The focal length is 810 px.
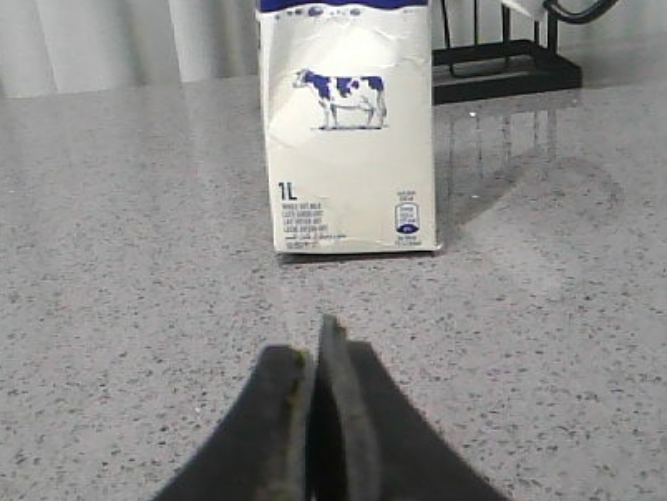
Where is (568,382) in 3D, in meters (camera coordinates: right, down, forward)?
(0.077, 0.043, 0.272)

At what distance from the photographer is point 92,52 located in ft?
2.47

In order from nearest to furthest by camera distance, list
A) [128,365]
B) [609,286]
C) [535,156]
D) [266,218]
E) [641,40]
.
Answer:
1. [128,365]
2. [609,286]
3. [266,218]
4. [535,156]
5. [641,40]

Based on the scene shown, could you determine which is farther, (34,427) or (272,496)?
(34,427)

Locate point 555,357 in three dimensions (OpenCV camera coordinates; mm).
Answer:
(76, 37, 286)

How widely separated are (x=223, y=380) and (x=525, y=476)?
11.1 centimetres

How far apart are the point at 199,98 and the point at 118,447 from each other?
1.549 feet

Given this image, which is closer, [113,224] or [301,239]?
[301,239]

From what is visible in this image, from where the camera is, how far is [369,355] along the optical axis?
11.3 centimetres

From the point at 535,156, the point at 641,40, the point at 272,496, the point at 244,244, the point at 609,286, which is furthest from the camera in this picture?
the point at 641,40

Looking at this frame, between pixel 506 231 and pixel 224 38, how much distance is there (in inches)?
17.83

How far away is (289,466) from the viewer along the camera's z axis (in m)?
0.08

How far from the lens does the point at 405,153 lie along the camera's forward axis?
349 millimetres

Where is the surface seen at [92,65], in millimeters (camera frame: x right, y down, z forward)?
(-228, -175, 757)

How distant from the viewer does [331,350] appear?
11.4cm

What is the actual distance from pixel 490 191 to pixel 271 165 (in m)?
0.14

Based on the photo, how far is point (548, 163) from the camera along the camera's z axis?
0.46 m

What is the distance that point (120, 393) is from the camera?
291mm

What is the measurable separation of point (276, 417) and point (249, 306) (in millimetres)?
249

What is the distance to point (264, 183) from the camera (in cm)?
48.1

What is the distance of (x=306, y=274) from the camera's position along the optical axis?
36.3cm

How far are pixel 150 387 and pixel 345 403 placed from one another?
20.9 centimetres

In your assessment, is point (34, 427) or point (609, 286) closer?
point (34, 427)
